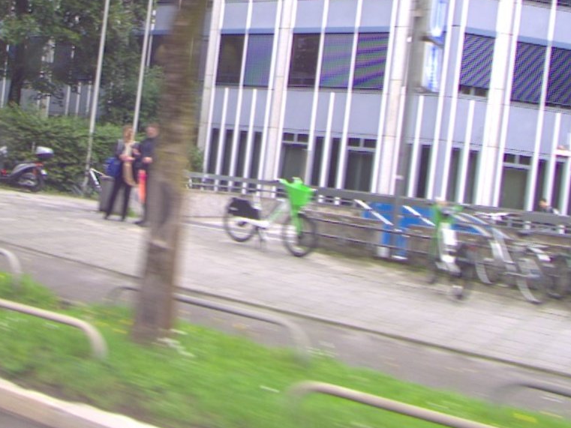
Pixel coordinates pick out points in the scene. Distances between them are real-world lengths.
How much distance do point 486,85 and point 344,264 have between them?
47.6 ft

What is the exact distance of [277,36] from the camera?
2666 centimetres

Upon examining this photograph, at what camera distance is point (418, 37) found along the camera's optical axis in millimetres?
12354

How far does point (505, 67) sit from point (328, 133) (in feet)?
19.0

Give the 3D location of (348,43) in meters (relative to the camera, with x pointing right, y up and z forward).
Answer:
(2.05, 5.56, 25.46)

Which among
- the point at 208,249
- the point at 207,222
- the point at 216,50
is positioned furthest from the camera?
the point at 216,50

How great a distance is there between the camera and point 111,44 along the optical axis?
2322 centimetres

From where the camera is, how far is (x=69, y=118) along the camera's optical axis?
86.1 ft

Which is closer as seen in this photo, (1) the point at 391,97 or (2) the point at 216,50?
(1) the point at 391,97

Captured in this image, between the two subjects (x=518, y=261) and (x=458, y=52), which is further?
(x=458, y=52)

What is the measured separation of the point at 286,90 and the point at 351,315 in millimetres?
19064

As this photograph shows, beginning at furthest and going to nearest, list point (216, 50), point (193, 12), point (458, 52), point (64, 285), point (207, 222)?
point (216, 50) > point (458, 52) > point (207, 222) > point (64, 285) > point (193, 12)

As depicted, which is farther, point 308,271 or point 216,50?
point 216,50

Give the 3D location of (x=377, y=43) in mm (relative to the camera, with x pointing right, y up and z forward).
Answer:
(2957, 5427, 25040)

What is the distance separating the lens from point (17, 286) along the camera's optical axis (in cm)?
689

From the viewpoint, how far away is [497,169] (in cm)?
2479

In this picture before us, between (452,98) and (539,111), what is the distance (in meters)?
2.95

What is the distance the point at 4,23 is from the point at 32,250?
44.3ft

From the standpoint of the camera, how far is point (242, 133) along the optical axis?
2745 cm

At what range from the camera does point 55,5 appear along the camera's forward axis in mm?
20513

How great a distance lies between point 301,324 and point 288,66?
65.5 ft

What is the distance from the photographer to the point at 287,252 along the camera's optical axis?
11.9m

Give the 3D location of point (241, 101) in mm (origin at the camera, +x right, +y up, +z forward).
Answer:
(-1623, 3986, 27273)
